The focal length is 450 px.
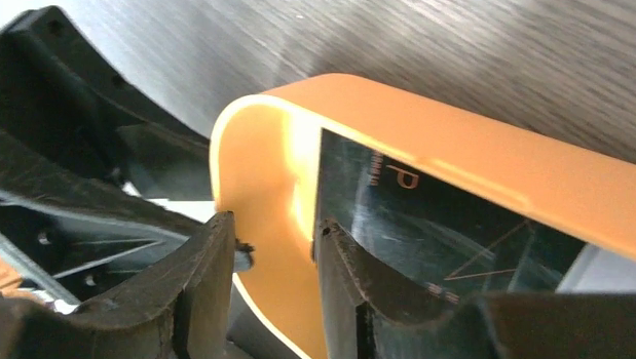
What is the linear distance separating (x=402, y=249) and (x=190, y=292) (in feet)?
0.31

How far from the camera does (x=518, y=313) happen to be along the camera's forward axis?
0.117 feet

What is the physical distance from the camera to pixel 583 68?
0.368ft

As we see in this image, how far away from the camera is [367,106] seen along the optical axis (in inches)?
5.12

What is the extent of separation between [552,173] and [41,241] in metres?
0.17

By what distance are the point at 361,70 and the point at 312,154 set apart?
0.04m

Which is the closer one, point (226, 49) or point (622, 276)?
point (622, 276)

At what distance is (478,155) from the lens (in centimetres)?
10.8

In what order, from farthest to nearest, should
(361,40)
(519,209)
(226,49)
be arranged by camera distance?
1. (226,49)
2. (361,40)
3. (519,209)

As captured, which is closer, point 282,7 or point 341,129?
point 341,129

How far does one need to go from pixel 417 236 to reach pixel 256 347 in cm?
19.1

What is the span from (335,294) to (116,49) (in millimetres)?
257

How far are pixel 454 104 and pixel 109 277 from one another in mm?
155

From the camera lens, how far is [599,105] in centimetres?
11.3

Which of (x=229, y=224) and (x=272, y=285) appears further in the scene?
(x=272, y=285)

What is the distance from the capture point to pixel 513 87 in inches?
4.92

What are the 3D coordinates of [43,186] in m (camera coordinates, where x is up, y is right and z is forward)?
(-0.002, -0.095, 0.146)

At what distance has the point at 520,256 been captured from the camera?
134 mm

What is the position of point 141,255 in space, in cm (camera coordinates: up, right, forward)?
(-3.1, -7.3, 17.7)

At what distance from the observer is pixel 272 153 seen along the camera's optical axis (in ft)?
0.59

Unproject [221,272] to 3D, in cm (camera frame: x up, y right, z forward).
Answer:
(-2.4, -2.5, 11.5)

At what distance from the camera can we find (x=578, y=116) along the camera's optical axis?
4.60 inches

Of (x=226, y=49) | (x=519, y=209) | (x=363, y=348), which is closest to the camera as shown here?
(x=363, y=348)
